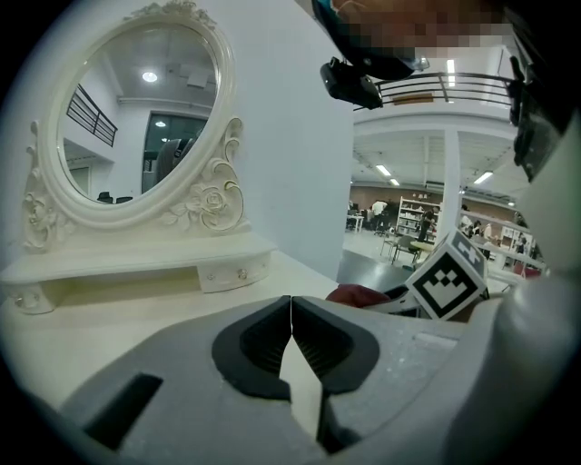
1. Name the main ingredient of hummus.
Chickpeas
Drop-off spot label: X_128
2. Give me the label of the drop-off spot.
X_128
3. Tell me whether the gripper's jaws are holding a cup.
No, they're empty.
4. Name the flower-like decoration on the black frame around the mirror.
The frame is white, with carved roses.
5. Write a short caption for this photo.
A gripper facing an ornate vanity mirror
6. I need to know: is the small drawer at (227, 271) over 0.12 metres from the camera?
Yes.
